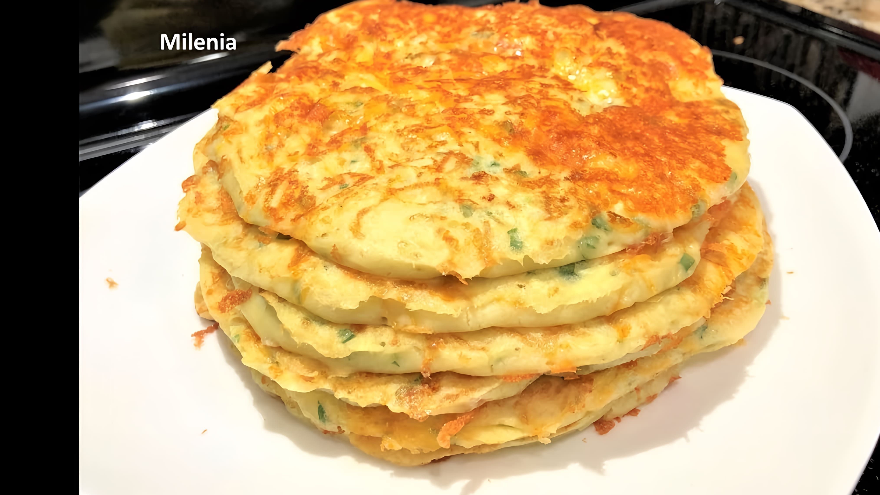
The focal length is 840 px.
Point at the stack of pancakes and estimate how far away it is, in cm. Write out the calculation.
Pixel: (477, 221)
Edges: (178, 225), (758, 203)
Apparent span = √((758 − 178)² + (225 − 203)²) = 580 px
Physical span ≈ 18.5 cm
Distance from the camera = focal length × physical span ÷ apparent span = 840 × 18.5 ÷ 580 = 26.8 cm
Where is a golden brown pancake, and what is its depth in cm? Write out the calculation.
Pixel: (479, 136)
Edges: (207, 149), (742, 131)
Apparent span = √((742 − 207)² + (149 − 131)²) = 535 px
Physical span ≈ 18.0 cm
Distance from the camera = focal length × physical span ÷ apparent span = 840 × 18.0 ÷ 535 = 28.3 cm
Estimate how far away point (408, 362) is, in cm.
25.3
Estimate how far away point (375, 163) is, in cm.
27.5
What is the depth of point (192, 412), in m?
0.281
